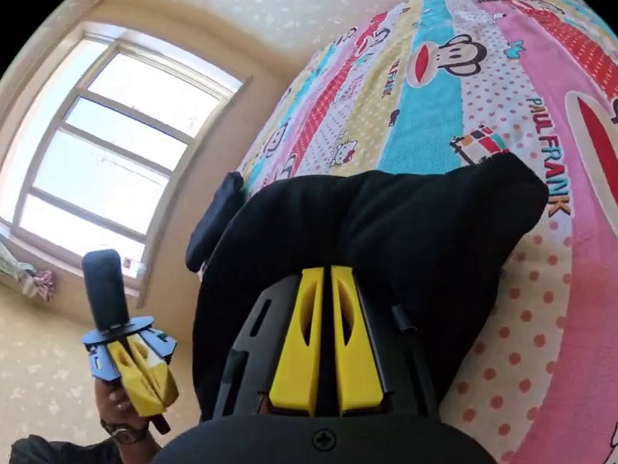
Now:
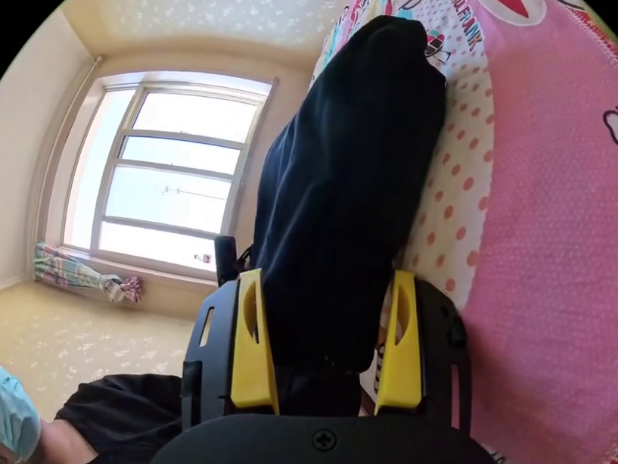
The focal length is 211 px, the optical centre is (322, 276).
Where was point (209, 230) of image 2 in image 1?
[134, 229]
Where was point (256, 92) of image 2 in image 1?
[224, 86]
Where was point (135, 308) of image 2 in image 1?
[47, 308]
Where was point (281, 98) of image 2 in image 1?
[247, 100]
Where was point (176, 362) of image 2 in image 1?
[90, 387]
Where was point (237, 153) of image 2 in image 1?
[183, 147]
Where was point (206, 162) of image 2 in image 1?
[148, 149]
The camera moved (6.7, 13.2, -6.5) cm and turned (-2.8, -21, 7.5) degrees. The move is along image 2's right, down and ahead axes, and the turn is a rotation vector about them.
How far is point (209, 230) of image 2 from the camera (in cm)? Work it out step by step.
Same point in image 1: (134, 229)
Lens distortion: too large to triangulate
Depth ≈ 165.5 cm
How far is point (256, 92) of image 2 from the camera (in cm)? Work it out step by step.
Same point in image 1: (224, 86)
Lens distortion: too large to triangulate
Depth ≈ 140.0 cm
